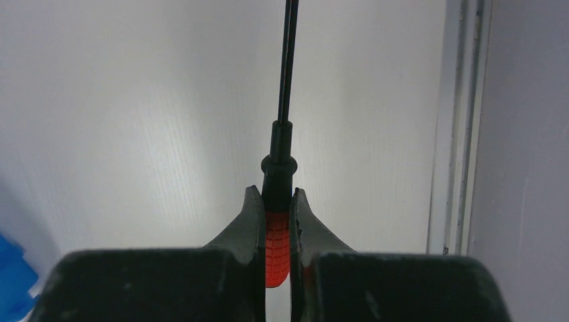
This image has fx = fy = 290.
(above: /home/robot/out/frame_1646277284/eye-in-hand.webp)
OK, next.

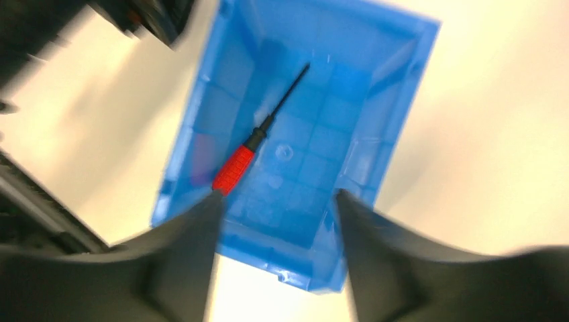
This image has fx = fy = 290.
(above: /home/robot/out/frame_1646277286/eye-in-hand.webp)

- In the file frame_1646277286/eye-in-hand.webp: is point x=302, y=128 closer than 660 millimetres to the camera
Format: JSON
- {"value": true}
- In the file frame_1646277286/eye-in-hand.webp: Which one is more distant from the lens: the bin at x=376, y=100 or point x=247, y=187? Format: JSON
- {"value": "point x=247, y=187"}
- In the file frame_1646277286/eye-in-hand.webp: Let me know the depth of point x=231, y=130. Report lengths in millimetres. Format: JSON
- {"value_mm": 309}
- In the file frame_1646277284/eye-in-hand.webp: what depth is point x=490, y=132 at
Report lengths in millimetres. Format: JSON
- {"value_mm": 347}
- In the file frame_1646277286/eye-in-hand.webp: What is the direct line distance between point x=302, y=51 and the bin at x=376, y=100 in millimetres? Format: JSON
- {"value_mm": 94}
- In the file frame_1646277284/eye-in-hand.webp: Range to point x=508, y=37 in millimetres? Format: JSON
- {"value_mm": 305}
